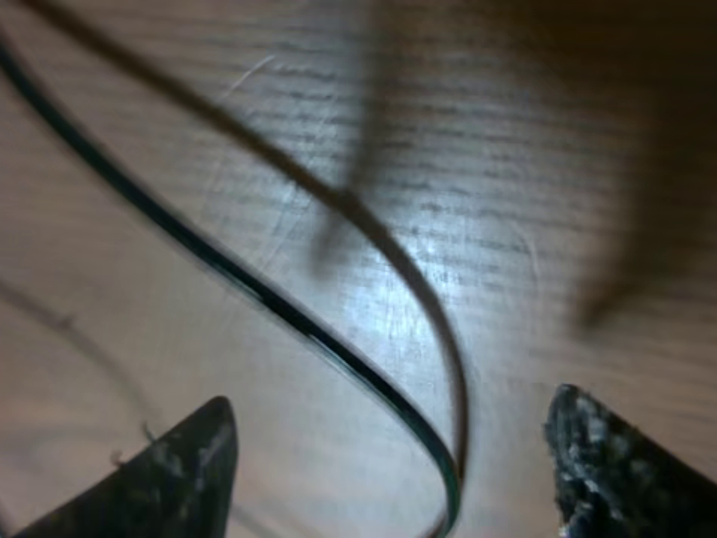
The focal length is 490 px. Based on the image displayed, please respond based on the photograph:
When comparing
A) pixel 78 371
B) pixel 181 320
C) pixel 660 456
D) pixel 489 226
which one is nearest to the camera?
pixel 660 456

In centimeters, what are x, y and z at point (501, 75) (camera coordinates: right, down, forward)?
(2.3, -3.1, 7.7)

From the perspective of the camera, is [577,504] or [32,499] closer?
[577,504]

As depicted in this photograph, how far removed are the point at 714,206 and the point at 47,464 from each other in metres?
0.248

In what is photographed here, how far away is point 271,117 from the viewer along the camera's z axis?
0.300 ft

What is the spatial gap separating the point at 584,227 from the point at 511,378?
42mm

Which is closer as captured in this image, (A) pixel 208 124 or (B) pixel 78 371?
(A) pixel 208 124

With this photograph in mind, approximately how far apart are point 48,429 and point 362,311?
15.0 centimetres

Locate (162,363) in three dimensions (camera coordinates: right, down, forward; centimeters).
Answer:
(-5.8, 2.8, 14.5)

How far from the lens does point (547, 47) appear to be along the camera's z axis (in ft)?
0.238

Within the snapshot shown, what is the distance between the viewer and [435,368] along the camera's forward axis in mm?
117

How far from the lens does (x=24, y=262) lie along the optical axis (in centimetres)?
13.5

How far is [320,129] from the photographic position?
0.295ft

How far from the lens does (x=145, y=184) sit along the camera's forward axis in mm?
108

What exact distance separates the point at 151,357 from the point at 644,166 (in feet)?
0.440

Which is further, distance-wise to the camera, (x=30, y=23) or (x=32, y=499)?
(x=32, y=499)

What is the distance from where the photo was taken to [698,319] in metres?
0.091

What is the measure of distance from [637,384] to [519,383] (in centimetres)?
2.5

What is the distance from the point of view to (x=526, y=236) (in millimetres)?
91

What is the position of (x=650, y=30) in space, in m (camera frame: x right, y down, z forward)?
(0.043, -0.035, 0.068)

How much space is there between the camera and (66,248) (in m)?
0.127

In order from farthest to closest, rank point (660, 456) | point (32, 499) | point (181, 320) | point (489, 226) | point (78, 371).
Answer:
point (32, 499)
point (78, 371)
point (181, 320)
point (489, 226)
point (660, 456)

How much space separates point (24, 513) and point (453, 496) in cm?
22.8
